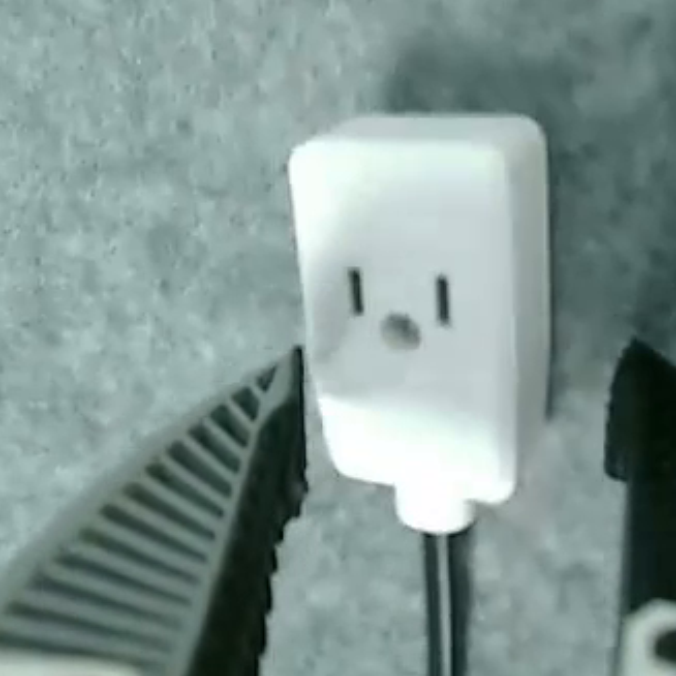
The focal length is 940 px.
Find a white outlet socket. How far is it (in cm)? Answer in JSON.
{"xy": [418, 257], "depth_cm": 13.3}
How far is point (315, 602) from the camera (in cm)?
18.7
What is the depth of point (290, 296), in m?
0.17
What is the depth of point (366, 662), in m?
0.19
